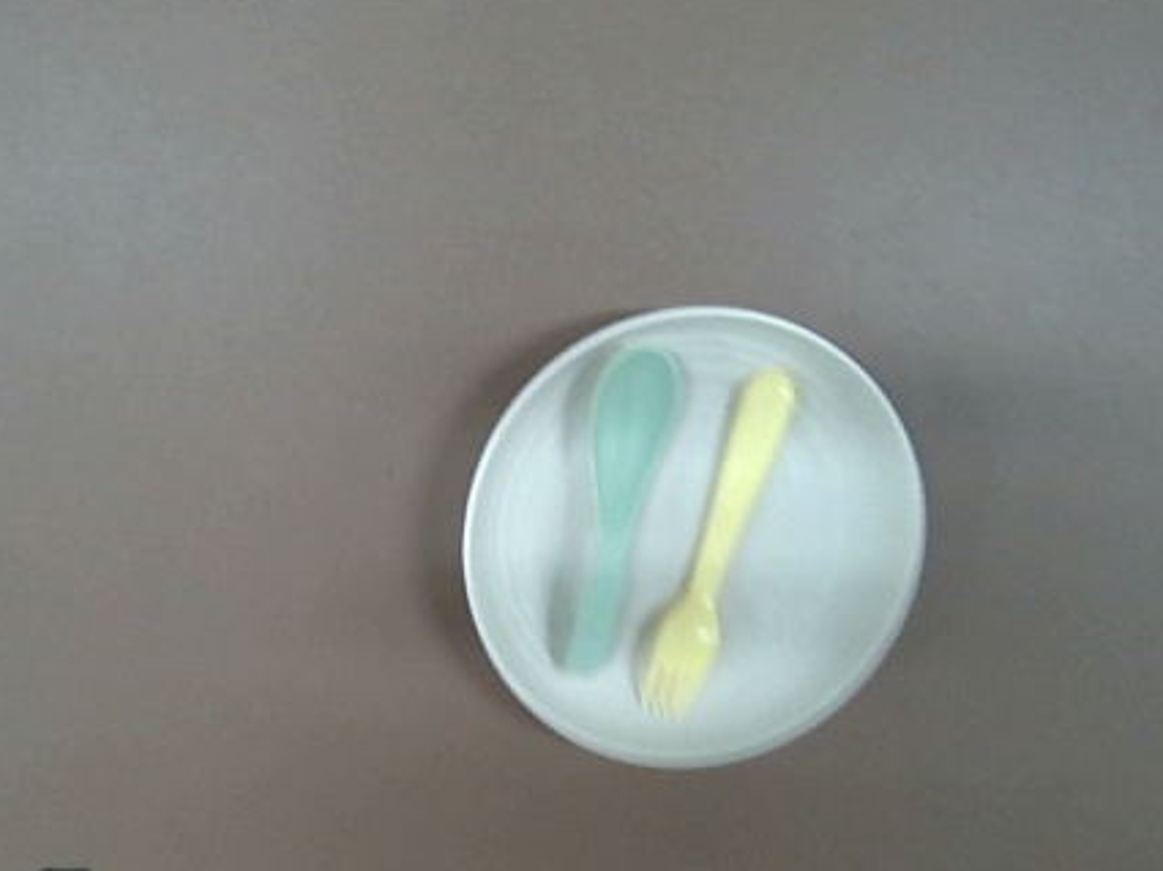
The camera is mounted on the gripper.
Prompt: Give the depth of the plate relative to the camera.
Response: 482 millimeters

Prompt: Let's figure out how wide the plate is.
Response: 203 millimeters

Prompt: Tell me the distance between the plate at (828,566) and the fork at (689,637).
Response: 72 millimeters

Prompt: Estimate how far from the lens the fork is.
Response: 476 millimeters

